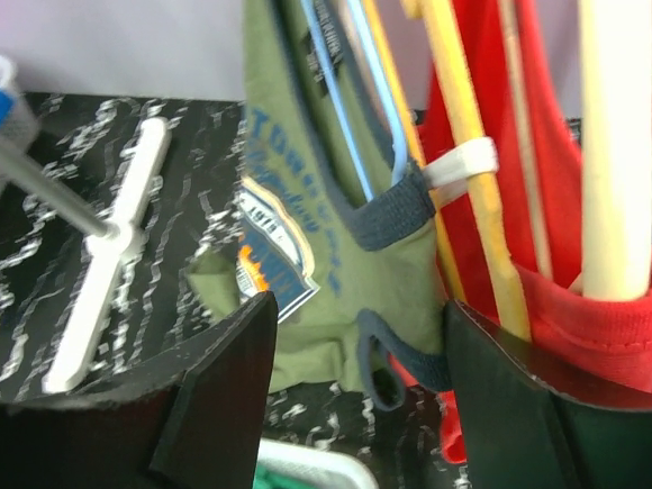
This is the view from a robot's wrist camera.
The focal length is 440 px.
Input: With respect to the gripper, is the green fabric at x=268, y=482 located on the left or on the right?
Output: left
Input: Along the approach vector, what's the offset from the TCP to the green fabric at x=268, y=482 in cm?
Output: 1.5 centimeters
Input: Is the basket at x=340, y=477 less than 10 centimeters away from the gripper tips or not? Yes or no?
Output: no
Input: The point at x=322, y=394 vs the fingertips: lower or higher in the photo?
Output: lower
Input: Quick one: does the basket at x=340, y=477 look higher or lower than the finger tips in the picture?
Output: lower
